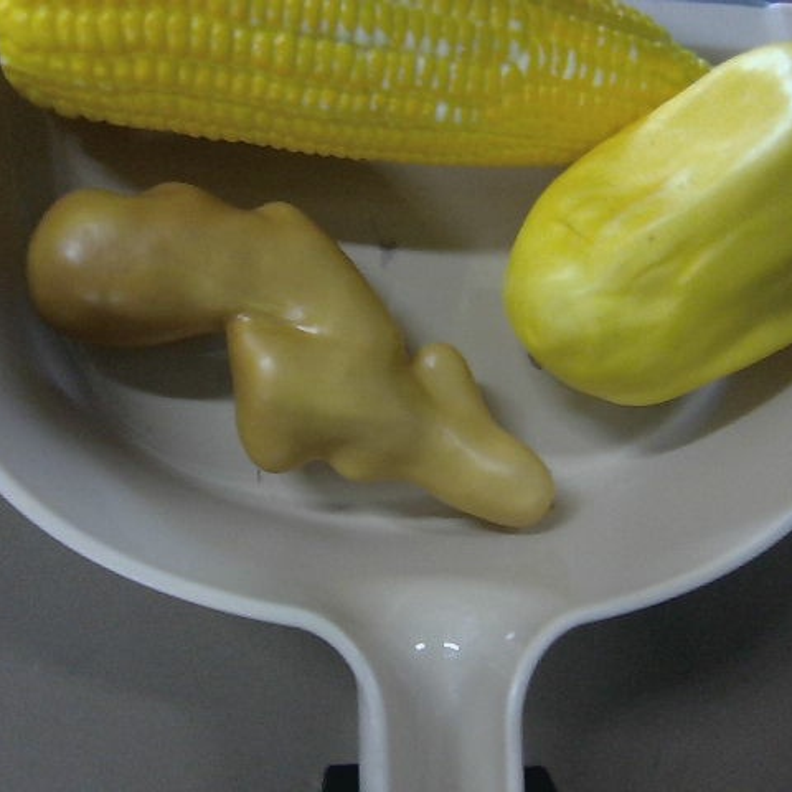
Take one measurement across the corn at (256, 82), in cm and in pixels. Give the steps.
Actual size ≈ 14.7 cm
Edges: (12, 82), (688, 82)
Size in pixels = 688 − 12 = 676 px
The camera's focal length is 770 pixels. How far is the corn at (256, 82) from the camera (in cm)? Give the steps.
Distance = focal length × actual size ÷ size in pixels = 770 × 14.7 ÷ 676 = 16.7 cm
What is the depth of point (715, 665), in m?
0.210
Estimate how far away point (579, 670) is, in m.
0.207
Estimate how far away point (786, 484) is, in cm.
16.2
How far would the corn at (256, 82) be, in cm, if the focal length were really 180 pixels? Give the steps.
Distance = focal length × actual size ÷ size in pixels = 180 × 14.7 ÷ 676 = 3.9 cm
